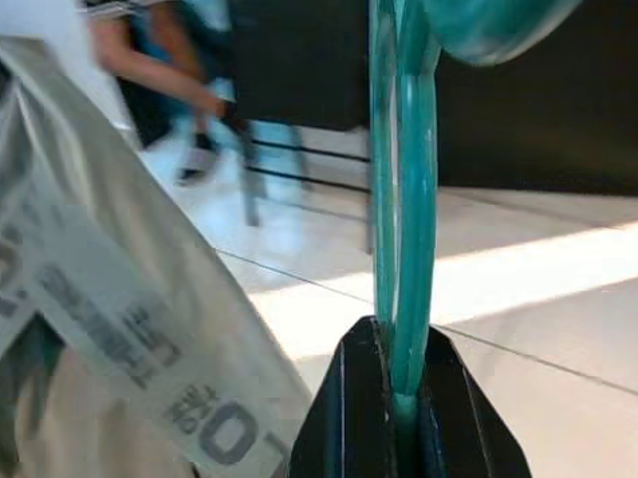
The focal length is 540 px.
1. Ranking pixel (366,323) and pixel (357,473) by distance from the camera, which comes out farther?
pixel (366,323)
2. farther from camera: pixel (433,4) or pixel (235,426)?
pixel (235,426)
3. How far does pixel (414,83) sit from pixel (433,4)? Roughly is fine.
1 centimeter
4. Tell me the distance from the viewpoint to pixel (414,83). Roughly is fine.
7 centimeters
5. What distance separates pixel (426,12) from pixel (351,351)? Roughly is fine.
5 centimeters
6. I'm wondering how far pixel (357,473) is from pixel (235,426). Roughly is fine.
9 centimeters
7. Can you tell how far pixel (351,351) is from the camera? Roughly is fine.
8 centimeters
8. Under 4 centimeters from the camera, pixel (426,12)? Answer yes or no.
no
